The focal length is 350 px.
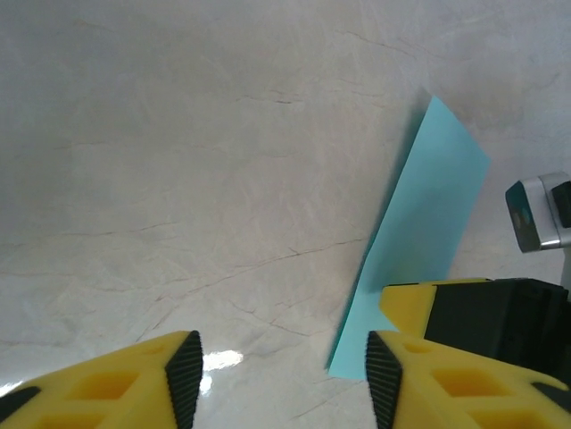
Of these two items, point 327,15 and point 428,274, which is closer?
point 327,15

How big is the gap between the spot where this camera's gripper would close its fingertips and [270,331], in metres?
0.099

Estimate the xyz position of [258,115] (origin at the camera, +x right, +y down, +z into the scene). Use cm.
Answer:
(-1.1, -4.8, 16.8)

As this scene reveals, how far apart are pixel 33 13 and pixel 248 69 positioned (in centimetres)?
8.2

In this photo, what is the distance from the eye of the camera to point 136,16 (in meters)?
0.133

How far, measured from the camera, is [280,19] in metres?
0.170

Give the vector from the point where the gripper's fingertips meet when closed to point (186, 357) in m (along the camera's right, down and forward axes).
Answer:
(-0.023, -0.003, -0.013)

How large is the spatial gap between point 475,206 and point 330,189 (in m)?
0.173

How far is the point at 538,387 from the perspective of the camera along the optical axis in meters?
0.061

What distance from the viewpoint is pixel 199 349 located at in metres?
0.091

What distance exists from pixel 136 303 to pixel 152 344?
7.2 centimetres

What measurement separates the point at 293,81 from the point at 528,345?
17.4cm

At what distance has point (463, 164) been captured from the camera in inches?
11.14

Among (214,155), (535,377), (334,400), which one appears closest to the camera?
(535,377)

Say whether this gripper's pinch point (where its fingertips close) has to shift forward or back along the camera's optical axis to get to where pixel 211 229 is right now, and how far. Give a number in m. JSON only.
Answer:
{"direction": "forward", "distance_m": 0.068}

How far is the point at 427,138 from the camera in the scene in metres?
0.247

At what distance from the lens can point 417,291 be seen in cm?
19.4

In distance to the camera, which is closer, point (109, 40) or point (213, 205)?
point (109, 40)

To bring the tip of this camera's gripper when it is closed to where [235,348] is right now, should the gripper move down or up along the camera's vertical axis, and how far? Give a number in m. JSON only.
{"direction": "down", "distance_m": 0.032}

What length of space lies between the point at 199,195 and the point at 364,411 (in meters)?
0.196

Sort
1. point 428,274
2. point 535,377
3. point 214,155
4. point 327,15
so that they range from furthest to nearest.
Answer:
point 428,274 > point 327,15 > point 214,155 > point 535,377

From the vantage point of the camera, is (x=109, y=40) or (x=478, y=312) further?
(x=478, y=312)

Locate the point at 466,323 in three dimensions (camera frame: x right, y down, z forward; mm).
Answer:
(93, 54, 174)

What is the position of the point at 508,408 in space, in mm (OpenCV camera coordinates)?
(37, 31, 56)

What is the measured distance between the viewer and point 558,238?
7.32 inches

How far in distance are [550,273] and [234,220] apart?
1.495 feet

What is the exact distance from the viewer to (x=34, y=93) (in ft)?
0.386
